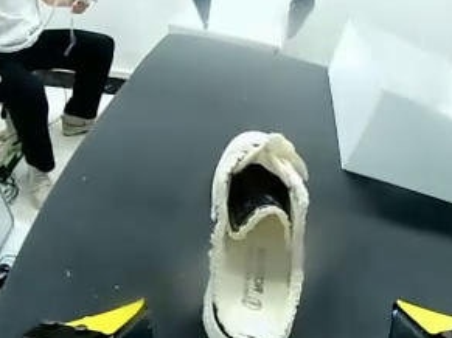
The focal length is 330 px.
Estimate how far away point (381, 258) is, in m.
0.376
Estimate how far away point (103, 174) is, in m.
0.348
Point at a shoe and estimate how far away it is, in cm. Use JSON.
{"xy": [253, 245], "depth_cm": 31.4}
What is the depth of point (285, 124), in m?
0.514
